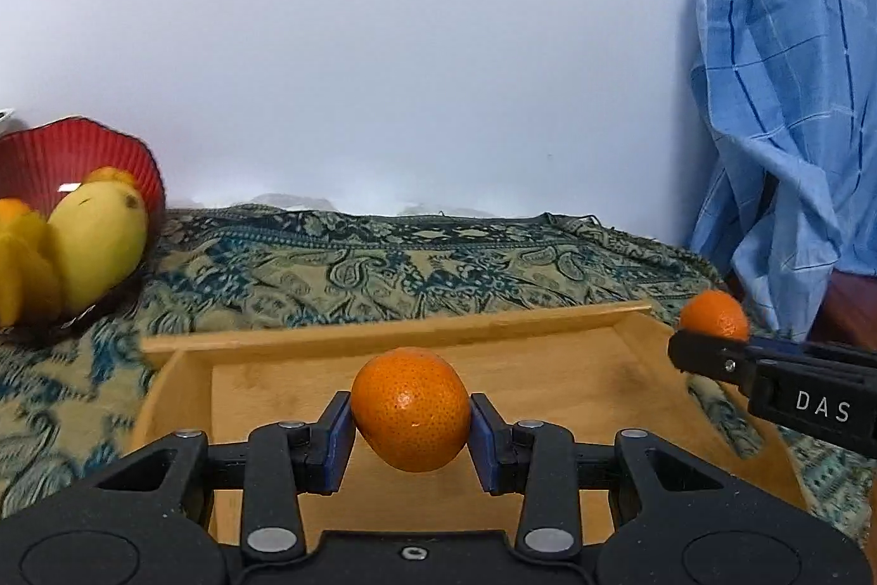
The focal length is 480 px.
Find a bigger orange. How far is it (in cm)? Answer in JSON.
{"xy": [410, 399], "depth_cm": 13.3}
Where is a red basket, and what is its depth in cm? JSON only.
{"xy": [26, 165], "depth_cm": 33.0}
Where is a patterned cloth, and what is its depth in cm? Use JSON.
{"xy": [290, 279], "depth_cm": 37.1}
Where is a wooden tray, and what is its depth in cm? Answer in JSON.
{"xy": [593, 371], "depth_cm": 31.9}
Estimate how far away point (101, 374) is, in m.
0.253
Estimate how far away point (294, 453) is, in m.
0.102
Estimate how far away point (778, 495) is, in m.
0.215
